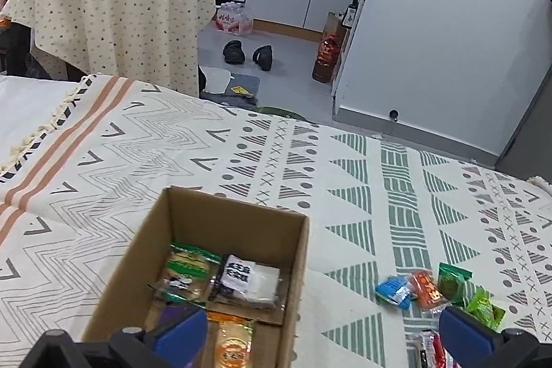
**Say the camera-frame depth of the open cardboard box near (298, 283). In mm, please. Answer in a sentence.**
The camera is 282 millimeters from the open cardboard box near (298, 283).

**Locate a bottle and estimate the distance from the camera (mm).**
(324, 52), 1786 millimeters

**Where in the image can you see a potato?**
I can't spot any potato.

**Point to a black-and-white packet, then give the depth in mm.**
(250, 281), 347 millimeters

